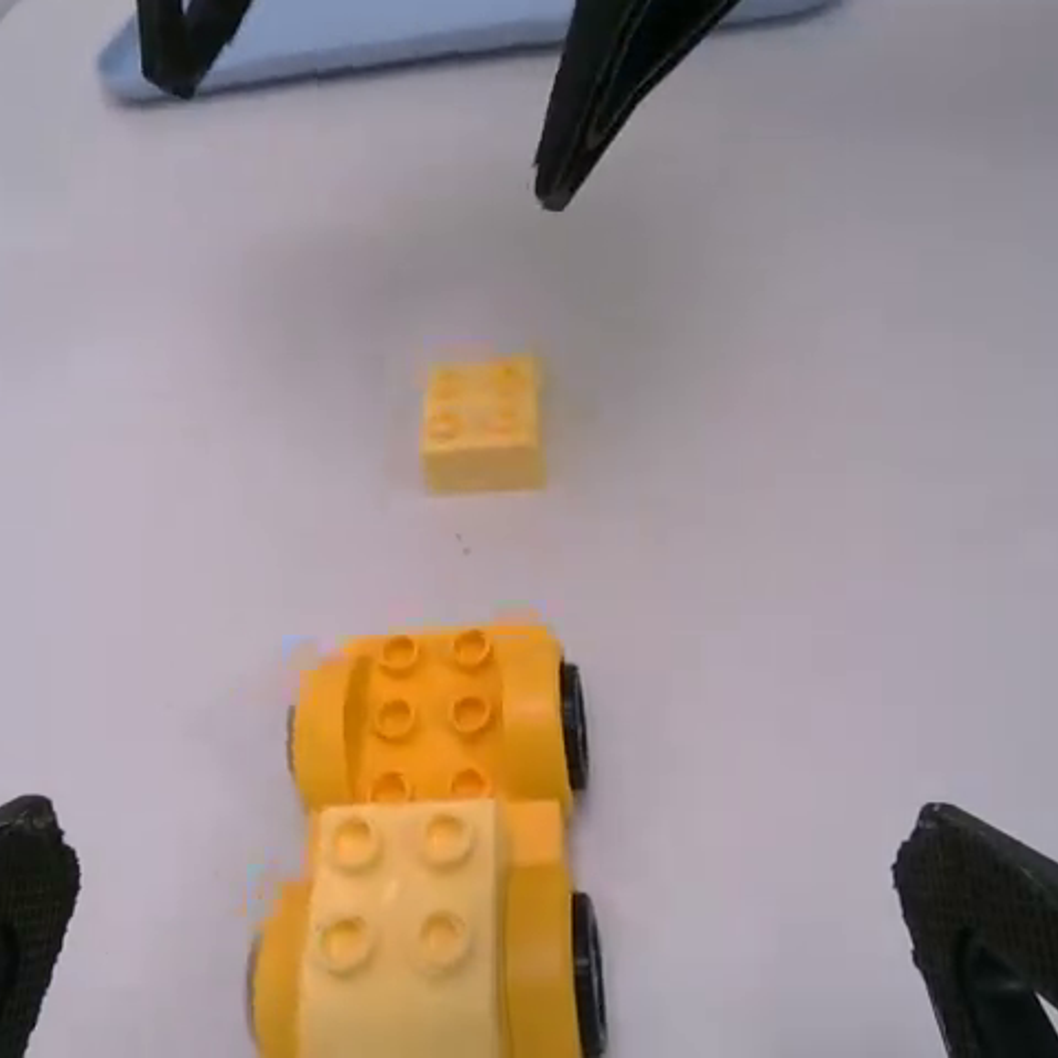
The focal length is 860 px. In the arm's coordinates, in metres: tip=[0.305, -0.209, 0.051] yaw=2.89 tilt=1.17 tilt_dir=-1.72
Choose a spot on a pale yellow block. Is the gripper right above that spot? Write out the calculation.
Pale yellow block: at (402, 953)
Where the gripper would land: (565, 975)
Error right in the picture ≈ -0.025 m
Error up in the picture ≈ 0.003 m
Picture right, in the arm's axes = (cos(yaw), sin(yaw)) = (cos(2.89), sin(2.89)) = (-0.969, 0.249)
Picture up, in the arm's axes = (-sin(yaw), cos(yaw)) = (-0.249, -0.969)
Move = error right × picture right + error up × picture up = -0.025 × (-0.969, 0.249) + 0.003 × (-0.249, -0.969) = (0.023, -0.009) m
Goal = tip + move = (0.305, -0.209) + (0.023, -0.009) = (0.328, -0.218) m
Distance to move = √(0.023² + (-0.009)²) = 0.025 m
Lined up (within 0.02 m)? 0.025 ≥ 0.02, so no
